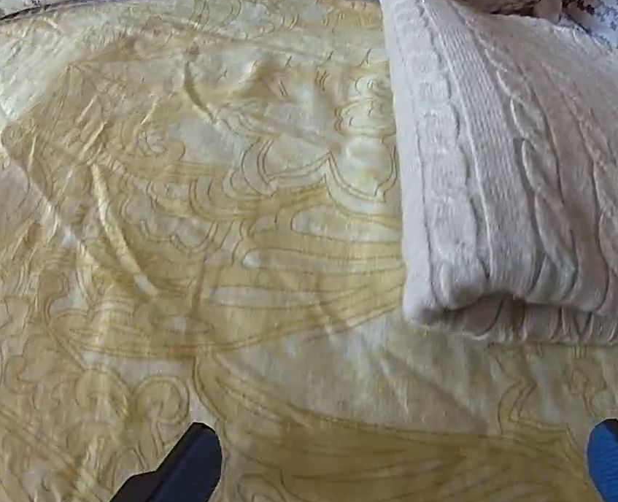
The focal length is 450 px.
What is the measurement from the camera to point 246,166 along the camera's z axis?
9.33 inches

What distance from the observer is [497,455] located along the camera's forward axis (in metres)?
0.155

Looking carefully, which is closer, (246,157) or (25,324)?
(25,324)

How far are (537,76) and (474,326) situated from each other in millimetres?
126

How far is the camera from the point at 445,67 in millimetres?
189

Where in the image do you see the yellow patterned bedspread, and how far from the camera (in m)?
[117, 265], 0.197 m

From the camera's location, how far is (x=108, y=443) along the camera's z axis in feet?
0.500

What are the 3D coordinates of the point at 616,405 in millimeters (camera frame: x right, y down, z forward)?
(144, 72, 167)

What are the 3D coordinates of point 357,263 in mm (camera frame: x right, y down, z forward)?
(22, 6, 205)

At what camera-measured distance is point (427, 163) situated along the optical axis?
6.73 inches

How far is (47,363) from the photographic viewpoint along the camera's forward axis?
0.555ft

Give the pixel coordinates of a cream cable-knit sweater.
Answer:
(584, 207)

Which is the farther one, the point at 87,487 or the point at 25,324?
the point at 25,324

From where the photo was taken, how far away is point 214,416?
16.2 cm

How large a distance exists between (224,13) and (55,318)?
0.905ft

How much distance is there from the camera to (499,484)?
148mm

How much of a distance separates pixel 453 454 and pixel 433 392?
27 millimetres

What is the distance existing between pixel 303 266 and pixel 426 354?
0.220 ft

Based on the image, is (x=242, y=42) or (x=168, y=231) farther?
(x=242, y=42)
